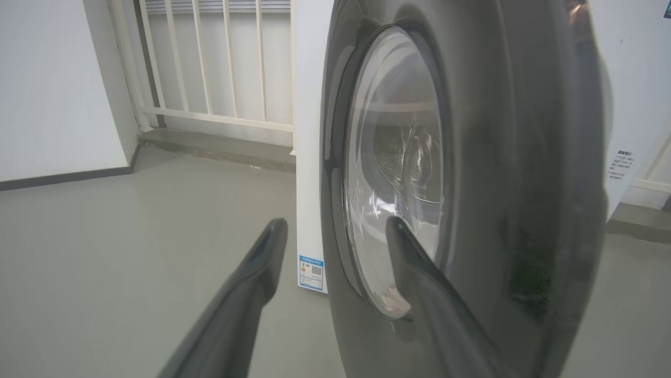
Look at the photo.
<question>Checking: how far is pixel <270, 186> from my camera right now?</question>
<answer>56.4 in.</answer>
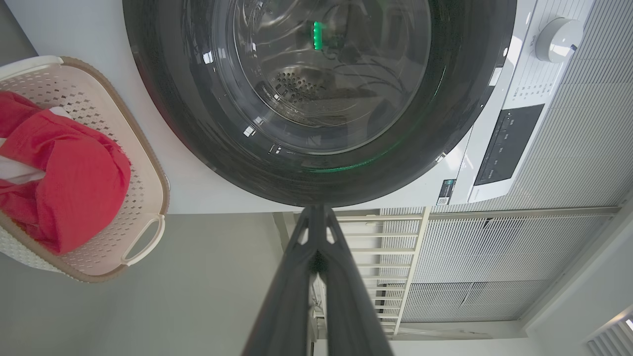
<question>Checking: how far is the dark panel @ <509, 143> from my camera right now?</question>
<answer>17.4 in.</answer>
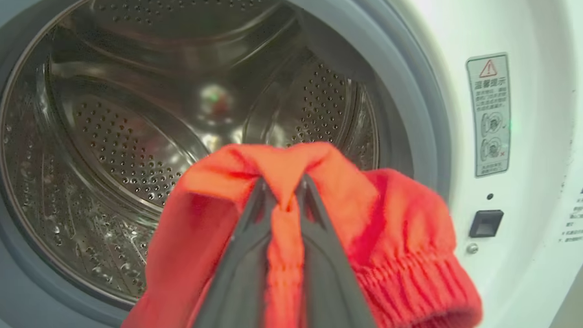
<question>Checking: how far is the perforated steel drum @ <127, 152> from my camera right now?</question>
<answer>21.9 in.</answer>
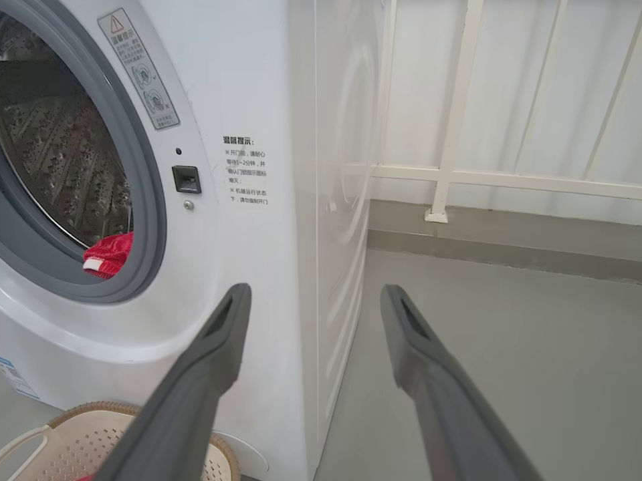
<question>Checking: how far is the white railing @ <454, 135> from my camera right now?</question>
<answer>43.2 in.</answer>
